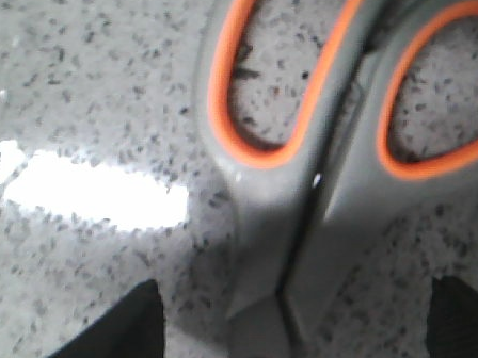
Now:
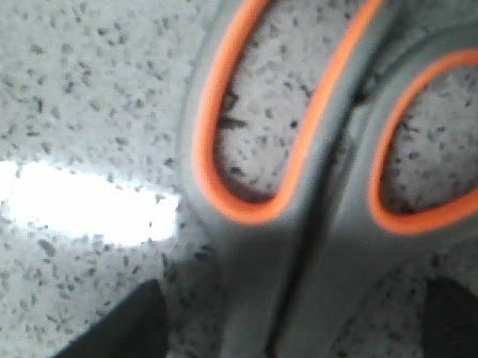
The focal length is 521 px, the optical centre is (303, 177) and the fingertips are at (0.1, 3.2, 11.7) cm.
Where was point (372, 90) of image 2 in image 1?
[382, 39]
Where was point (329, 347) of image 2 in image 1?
[336, 292]
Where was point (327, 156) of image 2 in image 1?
[337, 103]
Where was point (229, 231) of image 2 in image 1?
[242, 176]
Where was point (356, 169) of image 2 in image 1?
[365, 116]
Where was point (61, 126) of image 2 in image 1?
[81, 75]
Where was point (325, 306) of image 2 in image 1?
[333, 250]
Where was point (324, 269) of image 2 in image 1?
[333, 214]
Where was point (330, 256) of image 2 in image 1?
[338, 202]
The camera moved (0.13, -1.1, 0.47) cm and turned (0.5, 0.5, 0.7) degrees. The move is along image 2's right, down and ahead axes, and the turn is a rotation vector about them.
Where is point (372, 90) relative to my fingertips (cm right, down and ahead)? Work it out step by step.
In image 1: (382, 39)
Lens distortion: small
Without the rotation = (382, 39) rotated by (-0.5, -0.5, -0.7) degrees = (376, 43)
Parallax in y = 43 - 90 = -47 px
Pixels from centre = 43 - 177 = -134 px
Depth = (focal length * move down - pixels from centre * move ahead) / parallax = (521 * (-1.1) - (-134) * 0.47) / (-47) = (-573.1 - (-62.98)) / (-47) = -510.12 / (-47) = 10.9 cm
Right of the camera = (x - centre x) * depth / focal length = (372 - 303) * 10.9 / 521 = 1.4 cm
Down from the camera = (y - centre y) * depth / focal length = (90 - 177) * 10.9 / 521 = -1.8 cm
From the fingertips = (right, down, depth) - fingertips = (1.4, -1.8, 10.9) - (0.1, 3.2, 11.7) = (1.3, -5.0, -0.8) cm
Would the fingertips close on that exact spot? no
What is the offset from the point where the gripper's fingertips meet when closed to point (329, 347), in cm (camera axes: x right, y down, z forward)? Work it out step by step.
In image 1: (336, 292)
Lens distortion: small
Without the rotation = (336, 292) rotated by (-0.5, -0.5, -0.7) degrees = (333, 296)
Parallax in y = 296 - 347 = -51 px
Pixels from centre = 296 - 177 = 119 px
Depth = (focal length * move down - pixels from centre * move ahead) / parallax = (521 * (-1.1) - 119 * 0.47) / (-51) = (-573.1 - 55.93) / (-51) = -629.03 / (-51) = 12.3 cm
Right of the camera = (x - centre x) * depth / focal length = (329 - 303) * 12.3 / 521 = 0.6 cm
Down from the camera = (y - centre y) * depth / focal length = (347 - 177) * 12.3 / 521 = 4.0 cm
From the fingertips = (right, down, depth) - fingertips = (0.6, 4.0, 12.3) - (0.1, 3.2, 11.7) = (0.5, 0.8, 0.6) cm
Would the fingertips close on that exact spot? yes
